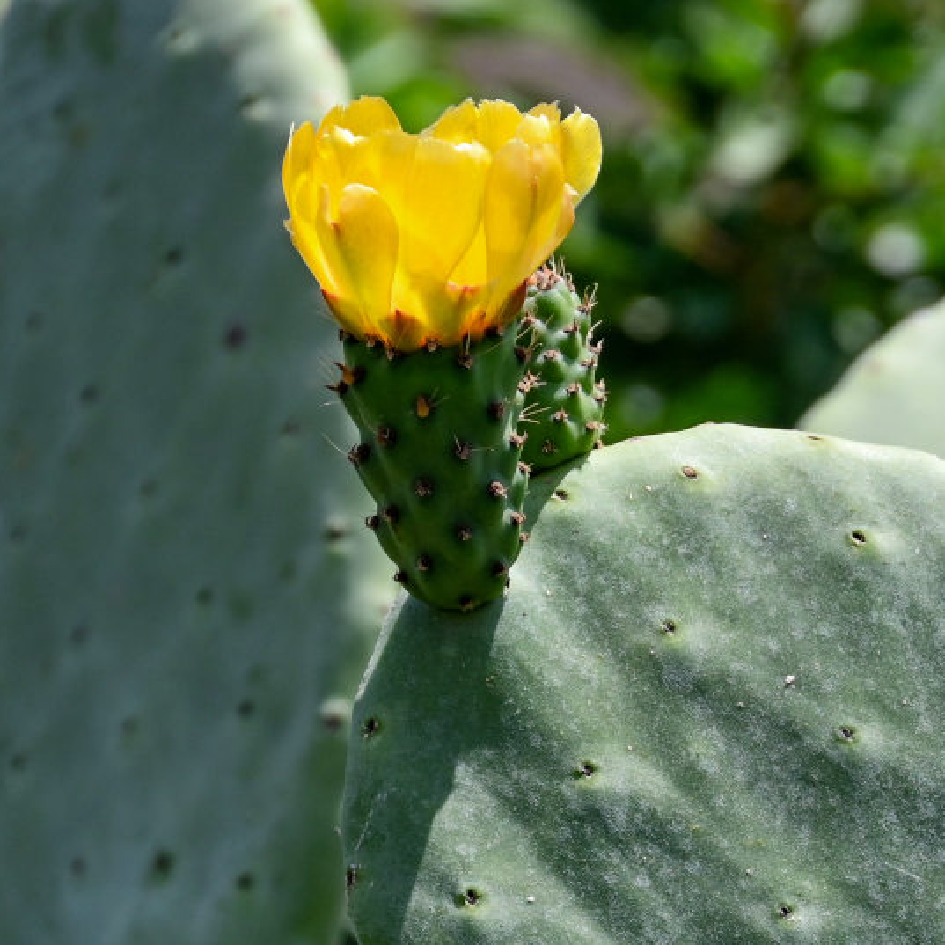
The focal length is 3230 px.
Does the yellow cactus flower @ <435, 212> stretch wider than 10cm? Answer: no
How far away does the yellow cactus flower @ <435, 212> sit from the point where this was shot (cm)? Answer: Approximately 68.3cm.
